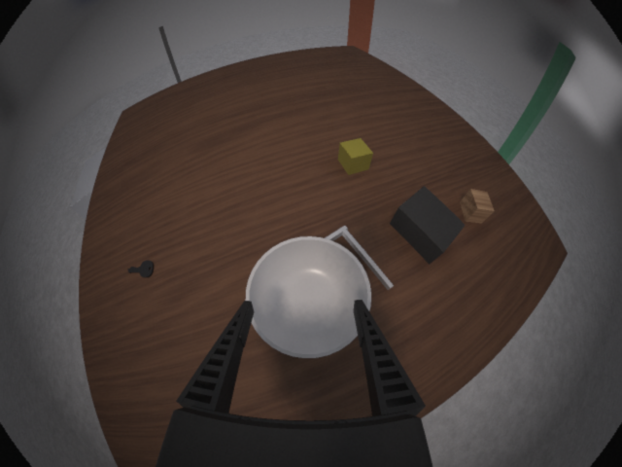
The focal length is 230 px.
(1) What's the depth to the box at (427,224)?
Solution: approx. 0.200 metres
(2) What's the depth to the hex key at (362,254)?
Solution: approx. 0.216 metres
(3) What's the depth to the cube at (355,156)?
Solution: approx. 0.247 metres
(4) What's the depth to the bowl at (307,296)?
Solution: approx. 0.200 metres
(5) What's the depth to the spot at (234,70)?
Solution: approx. 0.457 metres
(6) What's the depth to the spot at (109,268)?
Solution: approx. 0.213 metres
